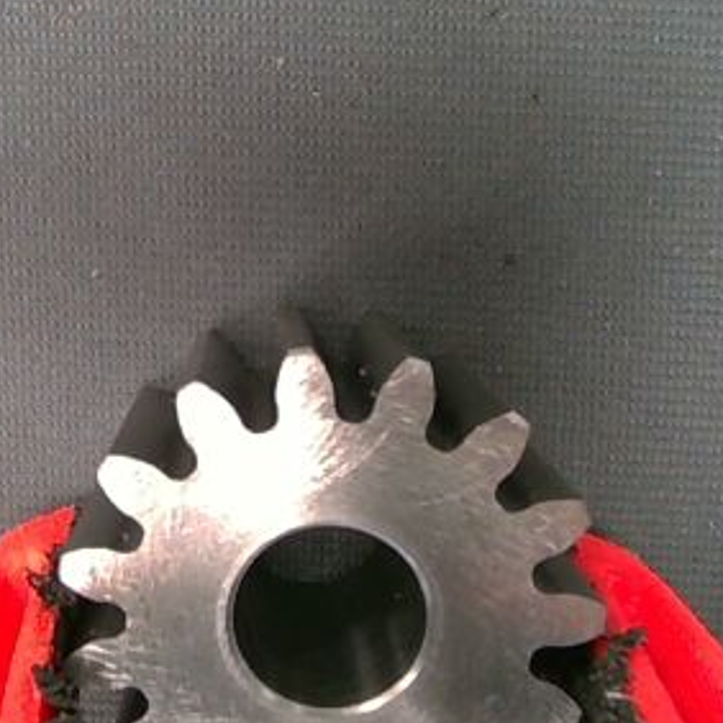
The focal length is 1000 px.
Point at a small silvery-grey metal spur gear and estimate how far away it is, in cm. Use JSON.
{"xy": [337, 608], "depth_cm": 8.7}
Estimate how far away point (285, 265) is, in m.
0.094
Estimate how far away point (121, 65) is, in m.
0.092
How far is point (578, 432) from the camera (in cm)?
9.6
